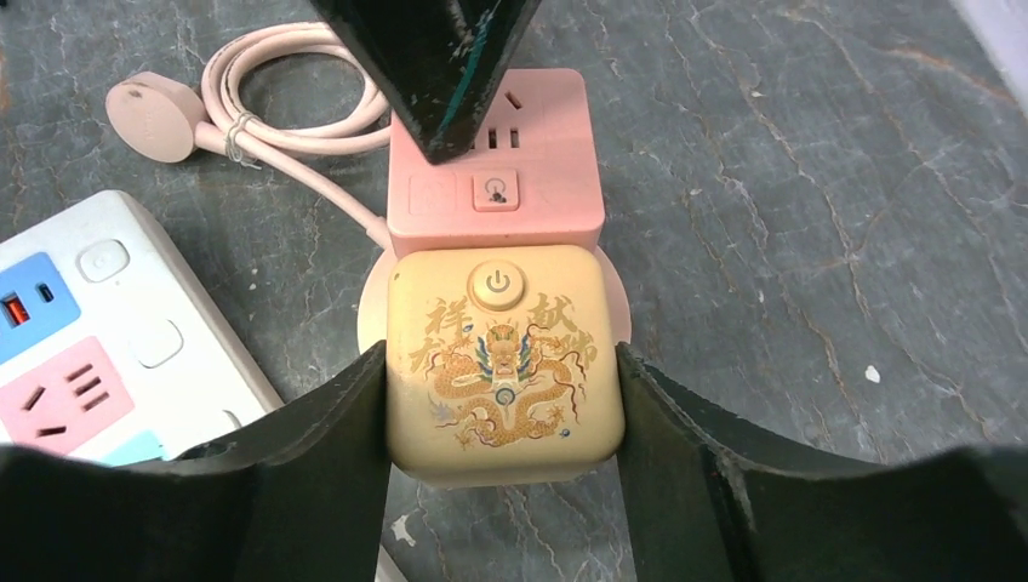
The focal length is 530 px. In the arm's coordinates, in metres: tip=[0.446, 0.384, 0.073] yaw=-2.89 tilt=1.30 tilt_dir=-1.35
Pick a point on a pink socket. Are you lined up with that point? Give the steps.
Pink socket: at (491, 181)
Spot straight below the gripper: (505, 351)
Offset right in the image ~ -0.006 m
Offset up in the image ~ 0.041 m
Image right, in the arm's axes = (cos(yaw), sin(yaw)) = (cos(-2.89), sin(-2.89)) = (-0.969, -0.249)
Image up, in the arm's axes = (-sin(yaw), cos(yaw)) = (0.249, -0.969)
Move = offset right * image right + offset up * image up = -0.006 * (-0.969, -0.249) + 0.041 * (0.249, -0.969) = (0.016, -0.038) m
Target = tip + move = (0.446, 0.384) + (0.016, -0.038) = (0.462, 0.346) m
Length of the move = sqrt(0.016**2 + (-0.038)**2) = 0.041 m
Lined up (within 0.02 m)? 0.041 >= 0.02, so no
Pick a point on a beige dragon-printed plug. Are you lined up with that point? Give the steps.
Beige dragon-printed plug: at (502, 364)
Spot straight below the gripper: (505, 351)
Offset right in the image ~ -0.002 m
Offset up in the image ~ -0.010 m
Image right, in the arm's axes = (cos(yaw), sin(yaw)) = (cos(-2.89), sin(-2.89)) = (-0.969, -0.249)
Image up, in the arm's axes = (-sin(yaw), cos(yaw)) = (0.249, -0.969)
Move = offset right * image right + offset up * image up = -0.002 * (-0.969, -0.249) + (-0.010) * (0.249, -0.969) = (-0.001, 0.010) m
Target = tip + move = (0.446, 0.384) + (-0.001, 0.010) = (0.445, 0.394) m
Length of the move = sqrt((-0.001)**2 + 0.010**2) = 0.010 m
Lined up (within 0.02 m)? 0.010 < 0.02, so yes
